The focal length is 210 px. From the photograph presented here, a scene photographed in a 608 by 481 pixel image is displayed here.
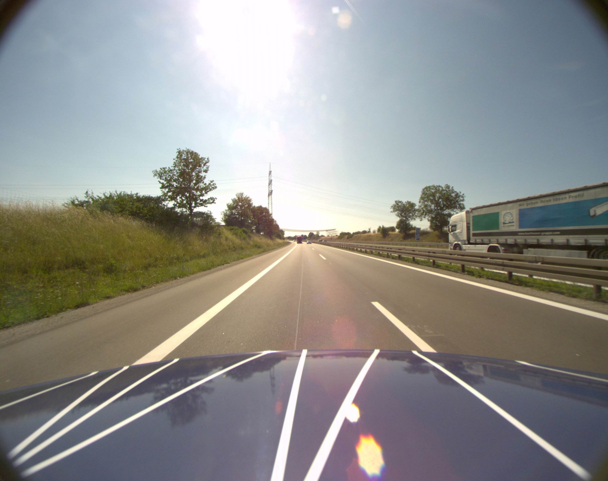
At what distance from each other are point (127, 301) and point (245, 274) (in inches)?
194

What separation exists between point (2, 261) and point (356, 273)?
1234 centimetres

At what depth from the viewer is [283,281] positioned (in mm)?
8777

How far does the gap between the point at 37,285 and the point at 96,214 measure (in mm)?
9163

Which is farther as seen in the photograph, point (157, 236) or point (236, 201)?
point (236, 201)

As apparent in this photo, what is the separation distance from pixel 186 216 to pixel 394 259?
20.3 m

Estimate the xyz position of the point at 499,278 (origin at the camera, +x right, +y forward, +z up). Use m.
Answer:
(7.51, 8.26, -1.36)

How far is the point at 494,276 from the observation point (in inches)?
305

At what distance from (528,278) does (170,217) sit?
23061 millimetres

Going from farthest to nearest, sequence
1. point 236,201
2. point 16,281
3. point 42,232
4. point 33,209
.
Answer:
point 236,201 → point 33,209 → point 42,232 → point 16,281

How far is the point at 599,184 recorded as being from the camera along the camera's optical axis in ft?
31.9

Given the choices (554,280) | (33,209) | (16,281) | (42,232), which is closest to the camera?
(554,280)

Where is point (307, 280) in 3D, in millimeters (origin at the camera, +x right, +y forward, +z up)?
(108, 8768, -1545)

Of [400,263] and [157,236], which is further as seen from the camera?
[157,236]

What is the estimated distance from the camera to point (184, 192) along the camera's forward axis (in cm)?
2344

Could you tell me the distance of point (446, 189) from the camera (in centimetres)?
3733

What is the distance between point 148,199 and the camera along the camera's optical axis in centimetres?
2203

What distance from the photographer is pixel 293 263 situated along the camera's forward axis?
15.2m

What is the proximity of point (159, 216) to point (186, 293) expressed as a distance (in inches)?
610

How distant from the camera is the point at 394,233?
196 ft

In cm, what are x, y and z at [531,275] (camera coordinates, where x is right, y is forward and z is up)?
(618, 583, -89)

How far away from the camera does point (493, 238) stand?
15381 mm

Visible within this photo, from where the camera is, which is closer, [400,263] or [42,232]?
[42,232]
